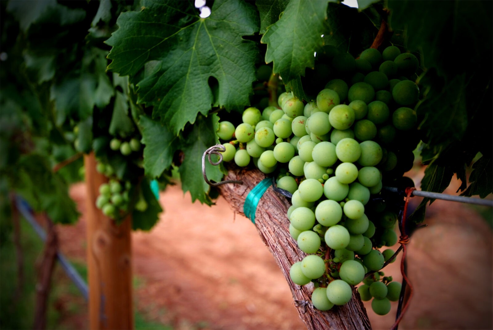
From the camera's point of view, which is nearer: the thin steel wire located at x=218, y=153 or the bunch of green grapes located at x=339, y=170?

The bunch of green grapes

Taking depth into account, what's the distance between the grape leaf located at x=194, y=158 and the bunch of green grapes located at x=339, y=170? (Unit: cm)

About 15.2 centimeters

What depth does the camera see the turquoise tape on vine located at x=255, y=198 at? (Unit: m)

About 0.357 meters

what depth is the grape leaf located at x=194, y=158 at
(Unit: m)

About 0.400 meters

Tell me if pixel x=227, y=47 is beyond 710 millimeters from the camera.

No

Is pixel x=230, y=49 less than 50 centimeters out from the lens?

Yes

